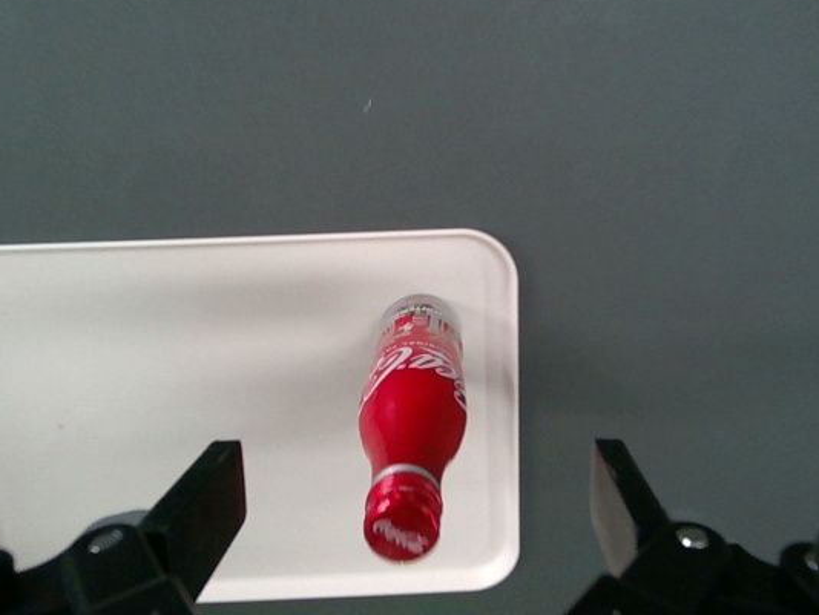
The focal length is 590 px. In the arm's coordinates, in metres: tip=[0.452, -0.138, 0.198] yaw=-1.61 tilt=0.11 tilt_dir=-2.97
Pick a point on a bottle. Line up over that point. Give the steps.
Bottle: pixel (414, 417)
Going straight down, the gripper lands at: (425, 258)
Offset right in the picture ≈ -0.004 m
Offset up in the picture ≈ -0.034 m
Picture right, in the arm's axes = (cos(yaw), sin(yaw)) = (cos(-1.61), sin(-1.61)) = (-0.039, -0.999)
Picture up, in the arm's axes = (-sin(yaw), cos(yaw)) = (0.999, -0.039)
Move = offset right × picture right + offset up × picture up = -0.004 × (-0.039, -0.999) + (-0.034) × (0.999, -0.039) = (-0.034, 0.005) m
Target = tip + move = (0.452, -0.138) + (-0.034, 0.005) = (0.418, -0.133) m
Length of the move = √((-0.034)² + 0.005²) = 0.034 m
Lined up to begin with (within 0.02 m)? 0.034 ≥ 0.02, so no
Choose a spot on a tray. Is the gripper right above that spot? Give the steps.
Tray: pixel (151, 401)
Going straight down, the gripper lands at: (425, 258)
Offset right in the picture ≈ -0.177 m
Offset up in the picture ≈ -0.087 m
Picture right, in the arm's axes = (cos(yaw), sin(yaw)) = (cos(-1.61), sin(-1.61)) = (-0.039, -0.999)
Picture up, in the arm's axes = (-sin(yaw), cos(yaw)) = (0.999, -0.039)
Move = offset right × picture right + offset up × picture up = -0.177 × (-0.039, -0.999) + (-0.087) × (0.999, -0.039) = (-0.080, 0.180) m
Target = tip + move = (0.452, -0.138) + (-0.080, 0.180) = (0.372, 0.042) m
Length of the move = √((-0.080)² + 0.180²) = 0.197 m
Lined up (within 0.02 m)? 0.197 ≥ 0.02, so no
